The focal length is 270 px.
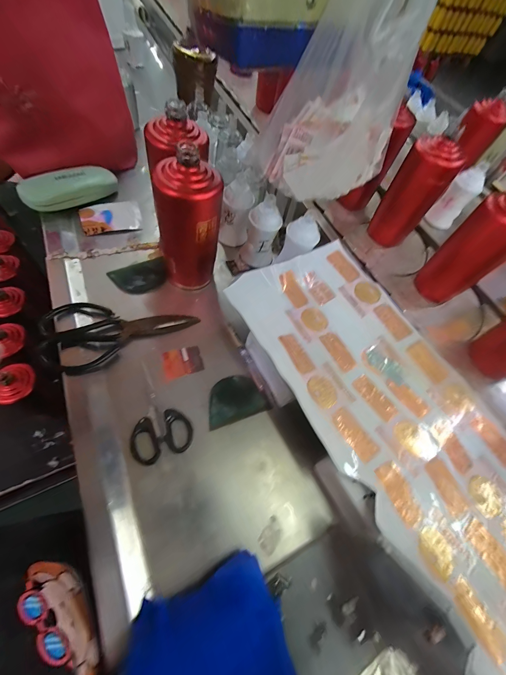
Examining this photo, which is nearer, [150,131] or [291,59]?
[291,59]

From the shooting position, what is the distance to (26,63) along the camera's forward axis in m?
0.323

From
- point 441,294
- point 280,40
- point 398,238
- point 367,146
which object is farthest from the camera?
point 398,238

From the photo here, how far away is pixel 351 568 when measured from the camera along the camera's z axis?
282 millimetres

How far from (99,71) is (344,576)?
76.5 cm

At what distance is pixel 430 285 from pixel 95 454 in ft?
1.837

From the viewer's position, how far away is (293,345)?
0.363 meters

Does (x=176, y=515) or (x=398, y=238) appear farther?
(x=398, y=238)

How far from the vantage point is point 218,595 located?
235mm

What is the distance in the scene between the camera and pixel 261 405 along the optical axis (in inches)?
14.21

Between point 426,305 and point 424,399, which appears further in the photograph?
point 426,305

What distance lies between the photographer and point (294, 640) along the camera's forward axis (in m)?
0.249

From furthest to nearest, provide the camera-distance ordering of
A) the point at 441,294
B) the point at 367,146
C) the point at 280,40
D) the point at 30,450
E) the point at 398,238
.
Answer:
the point at 30,450, the point at 398,238, the point at 441,294, the point at 367,146, the point at 280,40

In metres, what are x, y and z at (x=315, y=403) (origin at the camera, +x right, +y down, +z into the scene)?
(0.076, 0.080, 0.325)

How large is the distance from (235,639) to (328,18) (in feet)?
1.762

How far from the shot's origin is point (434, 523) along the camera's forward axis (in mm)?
277

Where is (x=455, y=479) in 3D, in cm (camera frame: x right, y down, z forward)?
(23.4, 16.3, 31.0)

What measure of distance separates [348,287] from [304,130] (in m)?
0.217

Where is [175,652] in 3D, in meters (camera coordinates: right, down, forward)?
(-0.061, 0.247, 0.211)

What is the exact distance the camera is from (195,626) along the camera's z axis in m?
0.222

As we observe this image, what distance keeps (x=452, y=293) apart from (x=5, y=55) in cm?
70.0

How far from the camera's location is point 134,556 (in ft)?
0.870

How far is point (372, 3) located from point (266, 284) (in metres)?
0.282
